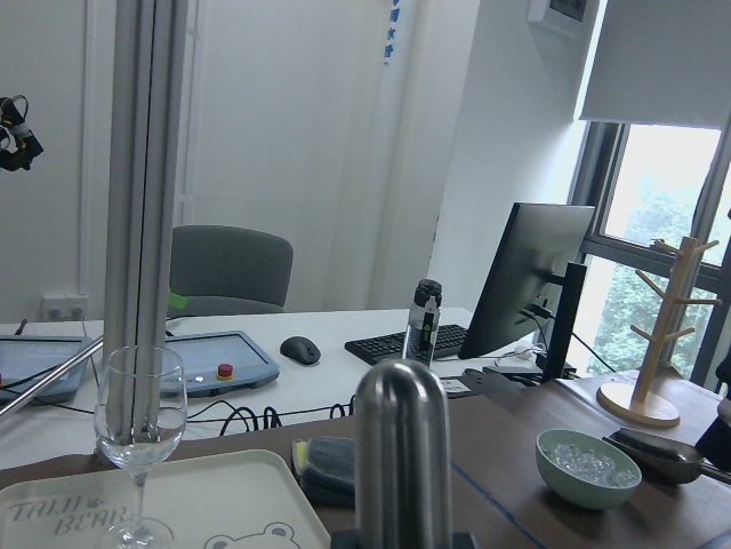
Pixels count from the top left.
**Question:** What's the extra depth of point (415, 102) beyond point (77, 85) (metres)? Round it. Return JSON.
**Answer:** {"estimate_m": 0.4}

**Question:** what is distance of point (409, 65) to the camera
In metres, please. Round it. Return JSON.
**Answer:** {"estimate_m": 2.6}

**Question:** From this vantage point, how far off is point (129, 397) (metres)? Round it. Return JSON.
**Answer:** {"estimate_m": 0.4}

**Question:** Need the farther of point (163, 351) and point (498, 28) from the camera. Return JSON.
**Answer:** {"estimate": "point (498, 28)"}

